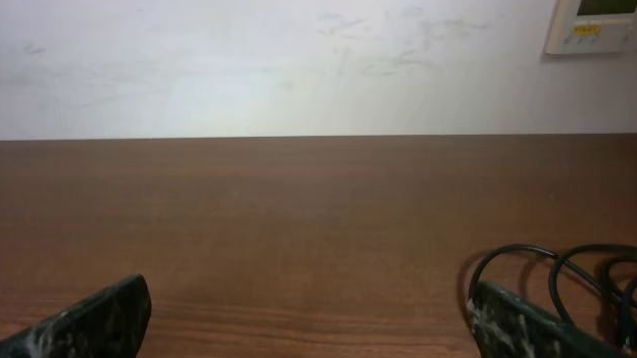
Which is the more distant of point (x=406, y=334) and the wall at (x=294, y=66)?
The wall at (x=294, y=66)
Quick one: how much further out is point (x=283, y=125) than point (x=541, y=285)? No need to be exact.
Approx. 317 millimeters
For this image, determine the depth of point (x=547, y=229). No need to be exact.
Approx. 379 millimeters
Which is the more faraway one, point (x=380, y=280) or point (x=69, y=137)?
Point (x=69, y=137)
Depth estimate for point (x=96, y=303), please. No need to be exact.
Approx. 73 millimeters
